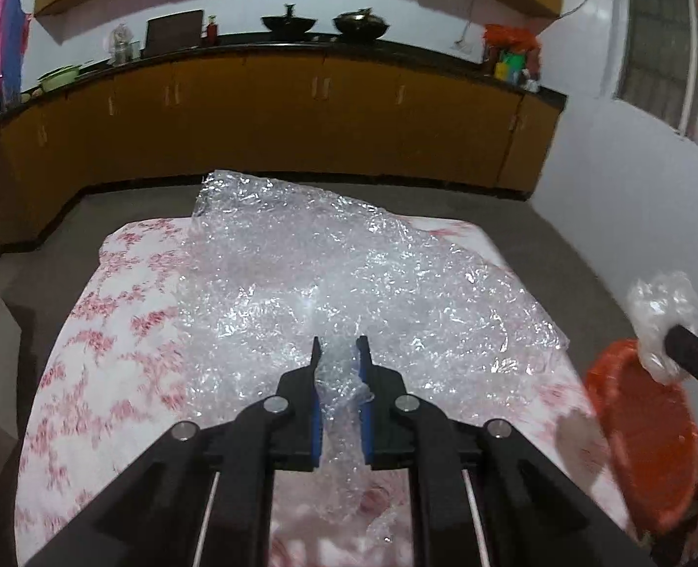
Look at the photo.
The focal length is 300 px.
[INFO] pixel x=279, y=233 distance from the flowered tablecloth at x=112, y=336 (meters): 0.237
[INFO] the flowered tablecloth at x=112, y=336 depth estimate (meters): 0.227
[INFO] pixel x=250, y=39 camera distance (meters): 1.340
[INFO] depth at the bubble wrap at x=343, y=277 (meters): 0.129
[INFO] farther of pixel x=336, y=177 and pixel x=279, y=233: pixel x=336, y=177
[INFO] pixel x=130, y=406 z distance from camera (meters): 0.184
